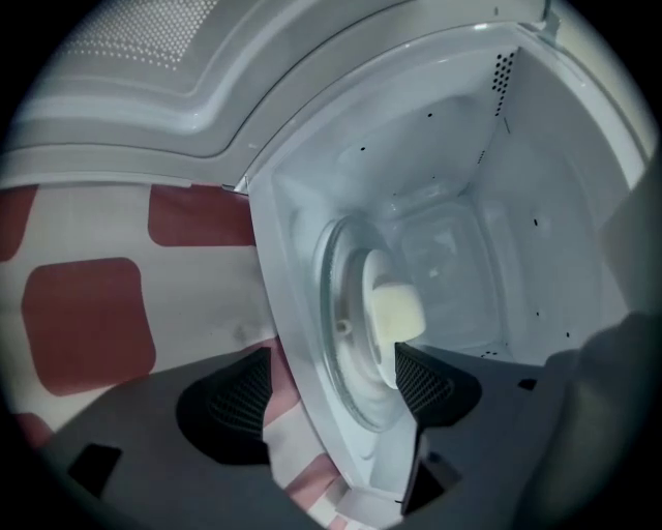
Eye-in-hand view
Query: Compared with pixel column 267, row 133, is pixel column 234, row 284 farther from the camera? Answer yes or no.
Result: Yes
Query: Compared with pixel column 298, row 284, is the white plate at column 377, row 268 farther from the camera? Answer yes or no.
Result: Yes
Query: Compared with pixel column 245, row 344, is pixel column 408, row 323 farther from the camera? Answer yes or no.
Result: Yes
